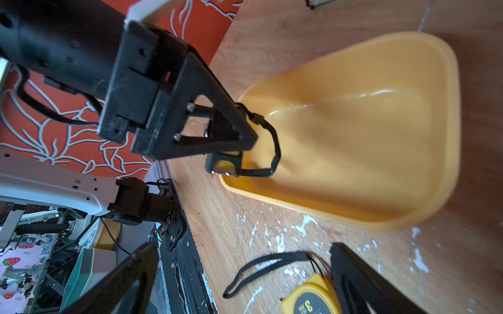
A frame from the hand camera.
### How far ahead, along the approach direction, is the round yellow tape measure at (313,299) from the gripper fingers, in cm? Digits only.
3.0

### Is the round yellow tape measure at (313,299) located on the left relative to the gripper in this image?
No.

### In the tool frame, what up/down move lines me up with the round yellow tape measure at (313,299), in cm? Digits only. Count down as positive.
10.4

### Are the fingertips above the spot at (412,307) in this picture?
Yes.

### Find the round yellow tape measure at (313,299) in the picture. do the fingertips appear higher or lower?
Higher.

